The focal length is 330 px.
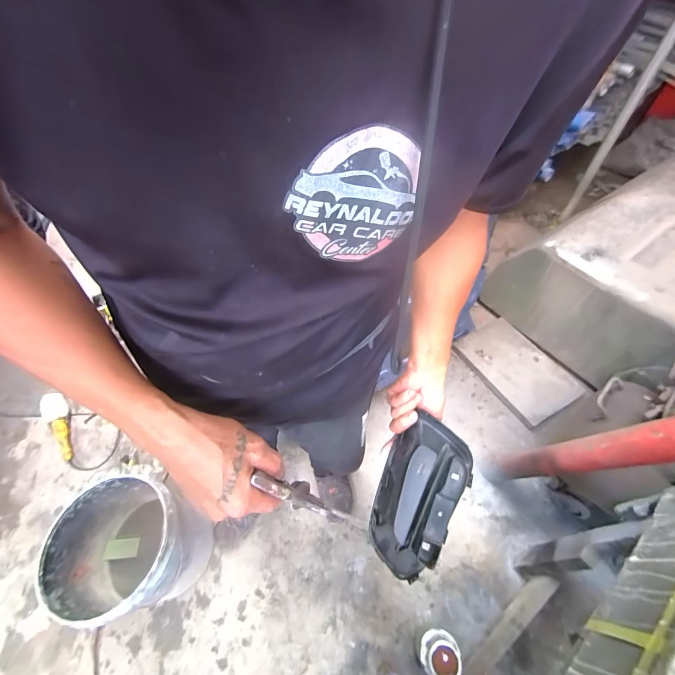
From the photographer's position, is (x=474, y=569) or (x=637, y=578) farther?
(x=474, y=569)

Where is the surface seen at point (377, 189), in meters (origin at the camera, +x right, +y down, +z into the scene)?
(0.022, -0.082, 0.181)

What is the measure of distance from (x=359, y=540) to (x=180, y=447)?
0.974 metres

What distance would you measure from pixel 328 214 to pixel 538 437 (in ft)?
4.352

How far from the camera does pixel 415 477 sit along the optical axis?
1.618ft

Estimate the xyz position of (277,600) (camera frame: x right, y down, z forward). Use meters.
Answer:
(-0.177, 0.772, 0.957)

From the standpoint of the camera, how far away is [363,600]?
3.125ft

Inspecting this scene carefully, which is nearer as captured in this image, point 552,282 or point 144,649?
point 144,649

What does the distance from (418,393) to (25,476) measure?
56.59 inches

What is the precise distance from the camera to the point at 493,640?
0.803 meters

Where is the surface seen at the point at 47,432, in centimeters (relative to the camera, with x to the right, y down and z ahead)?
(-111.4, 36.6, 125.1)

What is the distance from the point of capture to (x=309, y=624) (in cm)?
92.3

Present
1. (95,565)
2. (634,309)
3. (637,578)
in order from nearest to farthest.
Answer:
(637,578) → (95,565) → (634,309)

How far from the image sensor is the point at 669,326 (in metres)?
0.967

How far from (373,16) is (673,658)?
596 millimetres

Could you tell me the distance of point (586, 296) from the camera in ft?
3.674

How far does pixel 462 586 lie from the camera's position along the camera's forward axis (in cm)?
95.8

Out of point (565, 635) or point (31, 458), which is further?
point (31, 458)

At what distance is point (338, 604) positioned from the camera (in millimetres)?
948

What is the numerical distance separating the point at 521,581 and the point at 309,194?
125.0cm

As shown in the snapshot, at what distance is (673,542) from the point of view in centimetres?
44.9

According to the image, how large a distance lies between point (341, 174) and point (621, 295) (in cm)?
124.0

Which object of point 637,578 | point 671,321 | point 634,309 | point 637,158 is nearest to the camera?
point 637,578
